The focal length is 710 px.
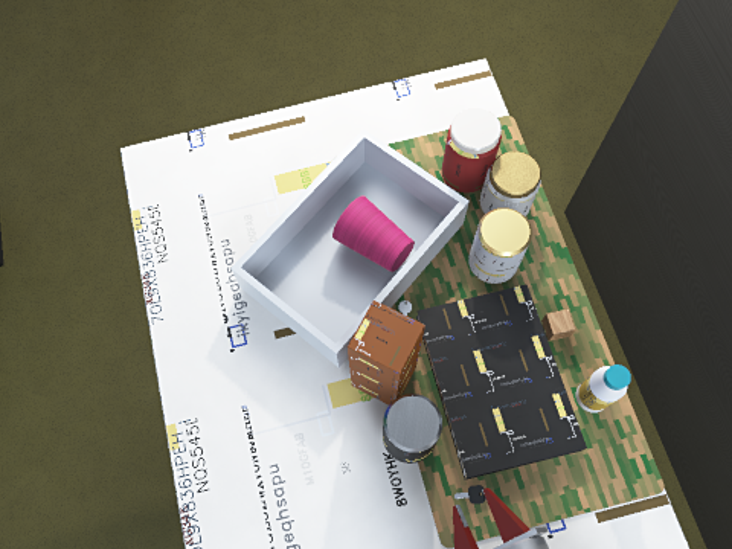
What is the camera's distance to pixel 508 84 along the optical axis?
2.159 meters

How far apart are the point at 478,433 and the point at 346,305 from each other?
0.265 metres

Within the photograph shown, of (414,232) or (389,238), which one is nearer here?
(389,238)

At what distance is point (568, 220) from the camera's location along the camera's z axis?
198.2cm

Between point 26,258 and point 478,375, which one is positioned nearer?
point 478,375

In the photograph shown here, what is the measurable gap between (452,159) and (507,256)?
0.182 meters

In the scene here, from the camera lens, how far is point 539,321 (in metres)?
1.030

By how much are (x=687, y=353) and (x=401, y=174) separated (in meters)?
0.817

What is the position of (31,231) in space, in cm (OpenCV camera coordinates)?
(-96.0, -12.5, 199.0)

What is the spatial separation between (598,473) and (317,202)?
22.00 inches

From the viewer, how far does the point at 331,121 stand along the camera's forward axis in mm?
1198

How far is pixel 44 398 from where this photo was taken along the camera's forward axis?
5.918ft

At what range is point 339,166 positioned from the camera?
108.5 cm

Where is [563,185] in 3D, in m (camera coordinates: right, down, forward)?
(0.551, -0.249, 2.027)

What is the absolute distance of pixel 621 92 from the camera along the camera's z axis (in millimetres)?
2143

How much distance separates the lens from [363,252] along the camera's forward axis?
1.048 m

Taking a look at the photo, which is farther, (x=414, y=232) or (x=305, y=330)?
(x=414, y=232)

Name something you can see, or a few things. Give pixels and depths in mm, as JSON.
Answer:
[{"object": "box", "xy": [385, 353], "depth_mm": 837}, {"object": "cup", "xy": [372, 235], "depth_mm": 1031}, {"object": "can", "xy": [499, 244], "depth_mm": 984}, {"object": "book", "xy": [499, 383], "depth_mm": 996}]
